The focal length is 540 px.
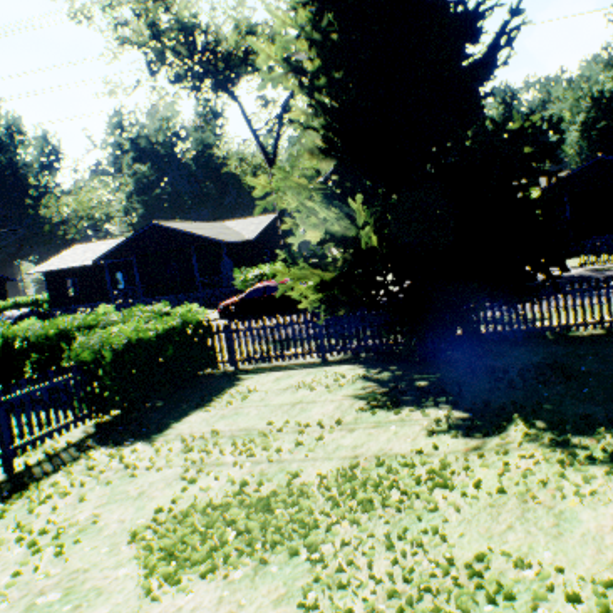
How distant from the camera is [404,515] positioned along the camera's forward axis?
5654 mm

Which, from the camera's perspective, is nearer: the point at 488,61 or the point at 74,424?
the point at 488,61

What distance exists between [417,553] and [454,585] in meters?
0.57

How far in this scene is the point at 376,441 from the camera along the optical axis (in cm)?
787

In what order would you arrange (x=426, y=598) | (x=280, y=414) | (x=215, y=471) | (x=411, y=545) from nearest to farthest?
(x=426, y=598) < (x=411, y=545) < (x=215, y=471) < (x=280, y=414)

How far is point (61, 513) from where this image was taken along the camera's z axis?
750 centimetres

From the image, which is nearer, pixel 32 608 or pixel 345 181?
pixel 32 608

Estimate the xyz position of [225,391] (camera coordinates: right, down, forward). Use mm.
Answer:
(-1696, 1835, 12444)

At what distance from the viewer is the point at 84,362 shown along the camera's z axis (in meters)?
11.2

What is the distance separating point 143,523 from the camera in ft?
22.2

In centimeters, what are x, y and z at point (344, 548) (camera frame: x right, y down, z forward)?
(40, 231, 529)

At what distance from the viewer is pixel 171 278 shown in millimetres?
52272

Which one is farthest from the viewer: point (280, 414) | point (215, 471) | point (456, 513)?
point (280, 414)

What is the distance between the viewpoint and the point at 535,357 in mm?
10753

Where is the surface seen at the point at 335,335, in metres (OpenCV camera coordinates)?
(0.85, 0.73, 14.08)

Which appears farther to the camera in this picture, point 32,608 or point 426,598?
point 32,608

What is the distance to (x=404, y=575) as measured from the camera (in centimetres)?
457

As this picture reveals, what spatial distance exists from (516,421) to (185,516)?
458cm

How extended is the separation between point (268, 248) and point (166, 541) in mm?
43197

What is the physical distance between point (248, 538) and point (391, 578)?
1.72 metres

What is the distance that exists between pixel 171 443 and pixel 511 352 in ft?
23.5

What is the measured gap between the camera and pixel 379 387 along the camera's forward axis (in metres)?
10.7

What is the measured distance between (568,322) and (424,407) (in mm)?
5504
